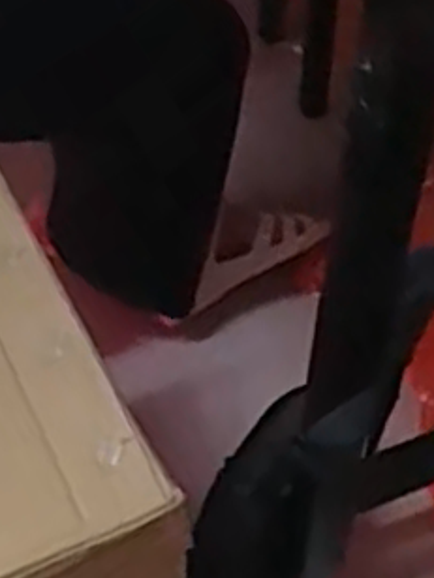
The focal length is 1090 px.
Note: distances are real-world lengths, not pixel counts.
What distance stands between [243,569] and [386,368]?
0.213 metres

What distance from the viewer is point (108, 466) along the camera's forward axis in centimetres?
53.8

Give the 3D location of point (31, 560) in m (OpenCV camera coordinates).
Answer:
(-0.079, 0.115, 0.504)

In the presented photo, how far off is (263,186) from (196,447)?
0.986 feet

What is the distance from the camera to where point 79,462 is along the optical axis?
0.540m

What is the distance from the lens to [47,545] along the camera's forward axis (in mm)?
506

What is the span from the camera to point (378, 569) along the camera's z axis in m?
1.024

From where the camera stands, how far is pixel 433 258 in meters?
0.577

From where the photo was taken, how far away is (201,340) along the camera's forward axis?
117.6 cm

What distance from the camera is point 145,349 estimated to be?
1150 millimetres

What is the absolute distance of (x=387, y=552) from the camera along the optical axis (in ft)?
3.371

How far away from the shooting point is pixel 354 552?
1.034 metres

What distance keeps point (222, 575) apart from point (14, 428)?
251 mm

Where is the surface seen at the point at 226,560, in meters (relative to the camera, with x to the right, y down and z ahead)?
(0.008, 0.174, 0.741)

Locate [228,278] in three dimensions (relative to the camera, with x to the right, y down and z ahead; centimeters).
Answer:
(1.3, -1.2, 120.3)
